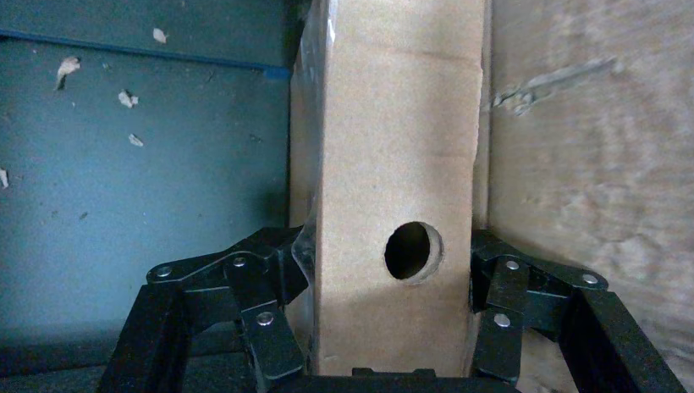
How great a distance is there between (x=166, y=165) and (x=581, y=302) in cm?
21.3

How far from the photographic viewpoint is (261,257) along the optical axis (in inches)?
4.57

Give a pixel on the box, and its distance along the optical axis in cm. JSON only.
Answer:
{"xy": [399, 172], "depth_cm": 11.1}

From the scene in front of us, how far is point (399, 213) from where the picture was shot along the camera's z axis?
11.1 cm

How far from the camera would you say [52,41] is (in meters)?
0.195

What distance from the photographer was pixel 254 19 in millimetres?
219

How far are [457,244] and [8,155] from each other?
0.757ft

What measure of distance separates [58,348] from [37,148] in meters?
0.113

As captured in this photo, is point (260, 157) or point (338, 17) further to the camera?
point (260, 157)

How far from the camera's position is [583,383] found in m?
0.094

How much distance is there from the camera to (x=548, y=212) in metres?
0.126

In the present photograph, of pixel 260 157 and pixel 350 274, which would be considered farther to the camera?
pixel 260 157

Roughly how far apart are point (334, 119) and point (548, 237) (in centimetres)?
8.5

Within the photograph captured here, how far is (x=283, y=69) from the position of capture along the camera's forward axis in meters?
0.229

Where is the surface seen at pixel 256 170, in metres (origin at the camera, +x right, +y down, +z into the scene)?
(-0.056, -0.016, 0.233)

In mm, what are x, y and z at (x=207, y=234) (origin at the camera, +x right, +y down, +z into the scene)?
(-86, 23, 228)

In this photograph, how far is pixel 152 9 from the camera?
203mm
